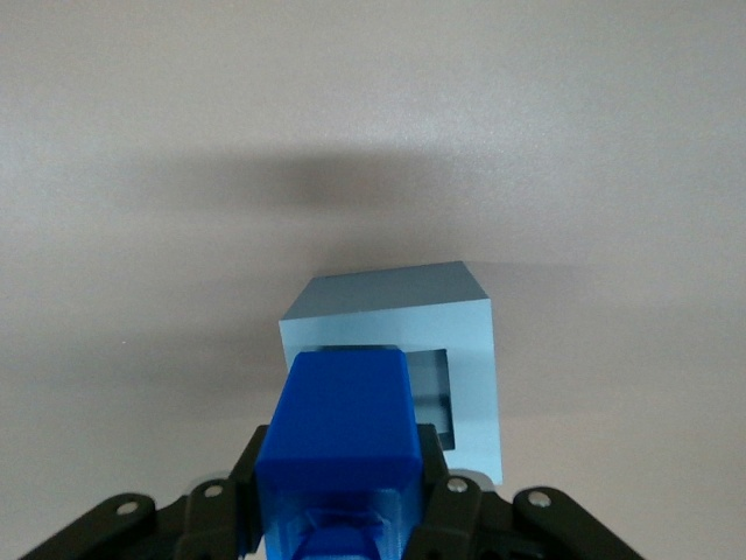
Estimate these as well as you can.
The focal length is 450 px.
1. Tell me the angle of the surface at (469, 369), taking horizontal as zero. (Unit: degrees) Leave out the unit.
1
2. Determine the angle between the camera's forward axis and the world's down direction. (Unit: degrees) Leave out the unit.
13
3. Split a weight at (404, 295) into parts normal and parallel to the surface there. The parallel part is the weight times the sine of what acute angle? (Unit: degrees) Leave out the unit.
90
